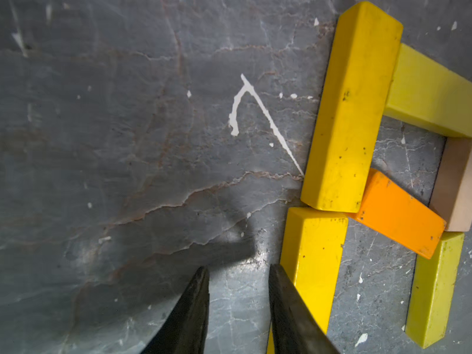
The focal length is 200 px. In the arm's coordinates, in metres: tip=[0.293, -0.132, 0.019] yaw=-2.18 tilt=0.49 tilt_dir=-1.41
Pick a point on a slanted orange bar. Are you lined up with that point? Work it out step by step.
Slanted orange bar: at (401, 214)
Going straight down, the gripper lands at: (234, 272)
Error right in the image ≈ 0.101 m
Error up in the image ≈ 0.020 m
Image right, in the arm's axes = (cos(yaw), sin(yaw)) = (cos(-2.18), sin(-2.18)) = (-0.572, -0.820)
Image up, in the arm's axes = (-sin(yaw), cos(yaw)) = (0.820, -0.572)
Move = error right * image right + error up * image up = 0.101 * (-0.572, -0.820) + 0.020 * (0.820, -0.572) = (-0.041, -0.094) m
Goal = tip + move = (0.293, -0.132) + (-0.041, -0.094) = (0.252, -0.226) m
Length of the move = sqrt((-0.041)^2 + (-0.094)^2) = 0.103 m
Lined up (within 0.02 m)? 0.103 >= 0.02, so no
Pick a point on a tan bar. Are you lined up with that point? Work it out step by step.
Tan bar: at (469, 165)
Going straight down, the gripper lands at: (234, 272)
Error right in the image ≈ 0.163 m
Error up in the image ≈ 0.046 m
Image right, in the arm's axes = (cos(yaw), sin(yaw)) = (cos(-2.18), sin(-2.18)) = (-0.572, -0.820)
Image up, in the arm's axes = (-sin(yaw), cos(yaw)) = (0.820, -0.572)
Move = error right * image right + error up * image up = 0.163 * (-0.572, -0.820) + 0.046 * (0.820, -0.572) = (-0.056, -0.160) m
Goal = tip + move = (0.293, -0.132) + (-0.056, -0.160) = (0.237, -0.292) m
Length of the move = sqrt((-0.056)^2 + (-0.160)^2) = 0.170 m
Lined up (within 0.02 m)? 0.170 >= 0.02, so no
